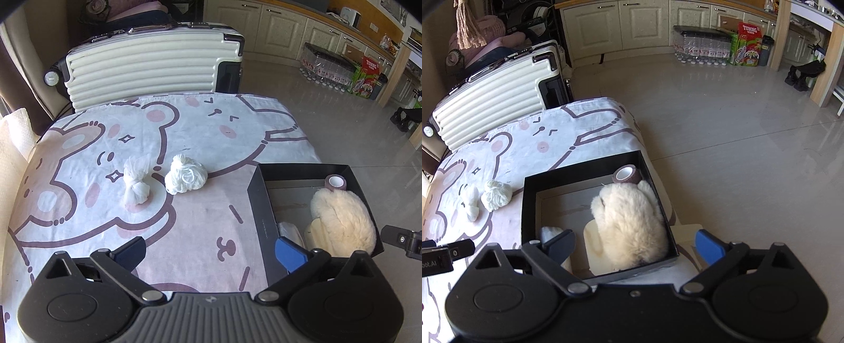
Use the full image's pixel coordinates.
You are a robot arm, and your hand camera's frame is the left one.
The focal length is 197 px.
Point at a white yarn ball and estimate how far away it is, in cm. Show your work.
Position in the image: (185, 177)
Edges: (174, 195), (195, 160)
Size in pixels = √((195 − 174)² + (195 − 160)²) = 41 px
Actual size ≈ 6.5 cm
Depth = focal length × actual size / size in pixels = 197 × 6.5 / 41 = 31.2 cm
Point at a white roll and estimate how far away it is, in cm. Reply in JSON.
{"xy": [288, 230], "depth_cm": 25.6}
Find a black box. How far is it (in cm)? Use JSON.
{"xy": [260, 210], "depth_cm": 27.9}
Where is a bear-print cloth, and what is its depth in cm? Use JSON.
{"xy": [197, 126], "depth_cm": 42.0}
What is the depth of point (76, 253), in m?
0.253
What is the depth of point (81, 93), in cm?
40.1
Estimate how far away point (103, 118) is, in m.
0.420
